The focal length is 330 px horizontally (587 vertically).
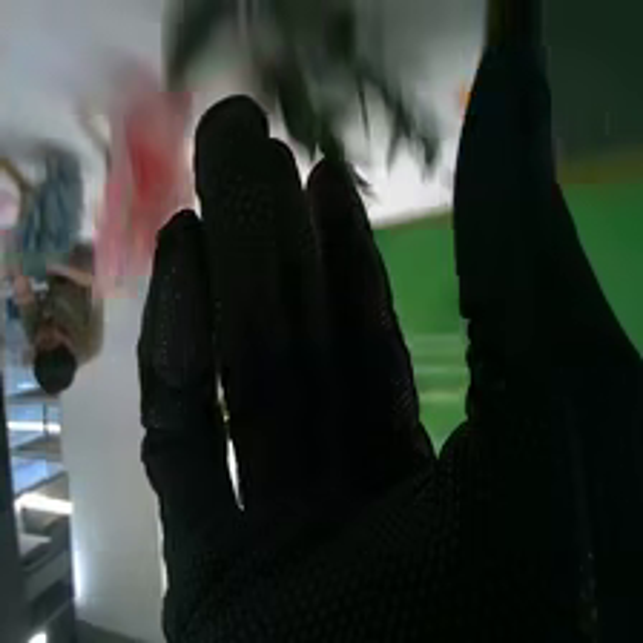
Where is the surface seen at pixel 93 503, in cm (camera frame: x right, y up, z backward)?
(-204.5, -91.8, -284.0)

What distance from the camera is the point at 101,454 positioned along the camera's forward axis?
9.171 feet

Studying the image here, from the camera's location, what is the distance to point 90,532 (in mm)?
2865

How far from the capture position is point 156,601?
2.708 m

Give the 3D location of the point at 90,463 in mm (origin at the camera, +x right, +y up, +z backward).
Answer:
(-2062, -715, -2830)

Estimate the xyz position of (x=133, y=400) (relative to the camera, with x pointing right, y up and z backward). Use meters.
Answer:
(-1.599, -0.382, -2.697)

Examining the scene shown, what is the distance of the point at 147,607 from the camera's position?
107.68 inches

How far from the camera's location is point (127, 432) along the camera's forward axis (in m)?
2.721

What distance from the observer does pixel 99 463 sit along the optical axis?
2805mm

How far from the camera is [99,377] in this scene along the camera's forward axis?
9.084ft

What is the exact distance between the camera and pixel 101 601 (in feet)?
9.393

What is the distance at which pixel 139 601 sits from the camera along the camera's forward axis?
9.048ft
